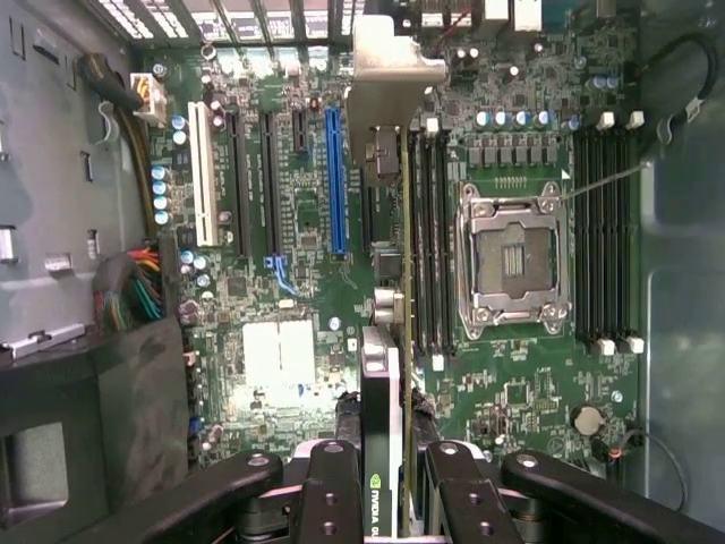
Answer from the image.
Prompt: What's the extra depth of the gpu @ (383,381) beyond pixel (590,489) (metres)?
Response: Approx. 0.043 metres

